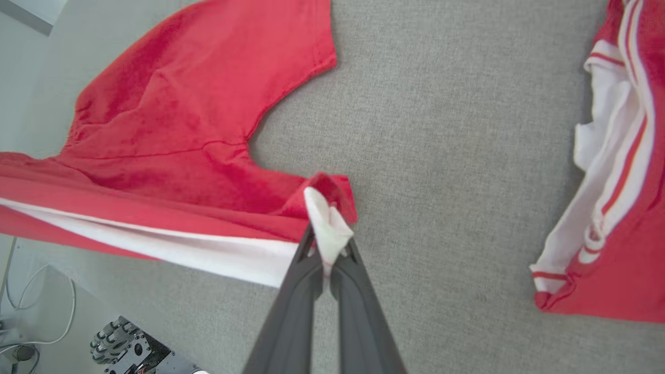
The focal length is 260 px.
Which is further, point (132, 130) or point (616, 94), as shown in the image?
point (132, 130)

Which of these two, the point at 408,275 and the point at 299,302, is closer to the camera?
the point at 299,302

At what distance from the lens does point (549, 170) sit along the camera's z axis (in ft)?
0.511

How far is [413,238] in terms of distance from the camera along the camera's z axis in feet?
0.569

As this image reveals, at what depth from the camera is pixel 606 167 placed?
12.9 centimetres

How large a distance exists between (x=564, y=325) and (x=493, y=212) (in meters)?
0.075

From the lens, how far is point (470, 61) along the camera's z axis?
0.589ft

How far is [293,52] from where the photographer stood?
0.718 feet

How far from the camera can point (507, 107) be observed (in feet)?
0.550

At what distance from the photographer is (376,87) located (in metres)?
0.195

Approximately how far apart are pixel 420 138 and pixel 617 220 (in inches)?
4.32

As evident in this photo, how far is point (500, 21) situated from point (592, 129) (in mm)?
96

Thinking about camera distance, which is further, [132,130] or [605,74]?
[132,130]

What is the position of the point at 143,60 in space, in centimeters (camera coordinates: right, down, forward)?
(-19.3, -12.9, 25.7)

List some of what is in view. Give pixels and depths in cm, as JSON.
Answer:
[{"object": "garment", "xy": [170, 119], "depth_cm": 23.2}]

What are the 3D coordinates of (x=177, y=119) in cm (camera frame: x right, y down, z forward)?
(-14.0, -6.0, 23.1)

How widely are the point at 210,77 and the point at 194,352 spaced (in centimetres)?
24.4

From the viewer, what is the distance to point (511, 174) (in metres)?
0.161
